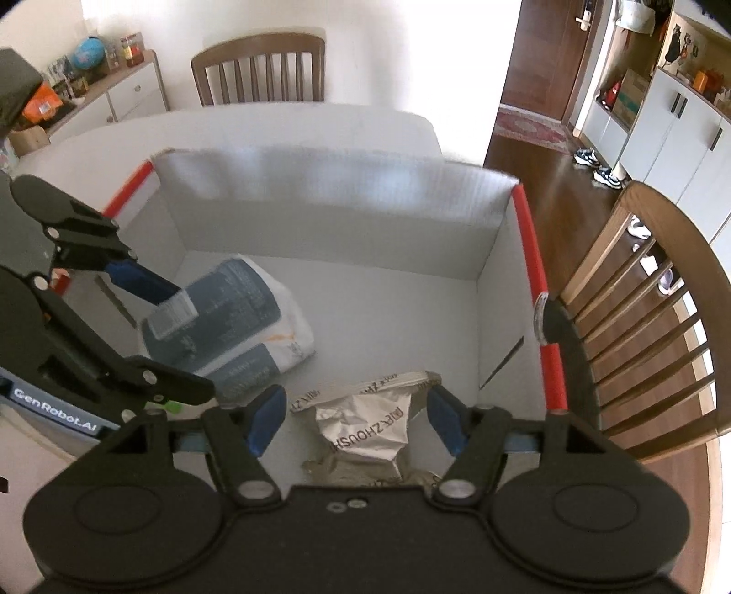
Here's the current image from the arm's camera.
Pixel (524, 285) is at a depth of 0.17 m.
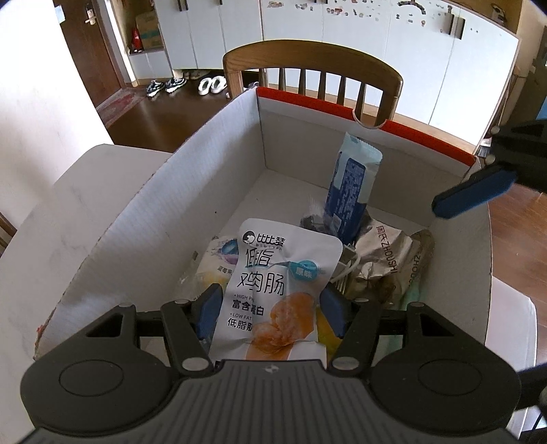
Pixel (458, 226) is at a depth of 0.16 m.
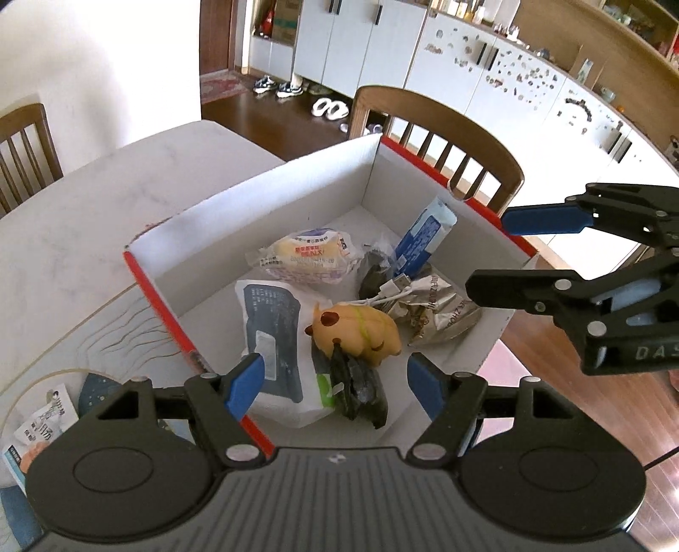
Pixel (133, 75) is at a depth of 0.76 m.
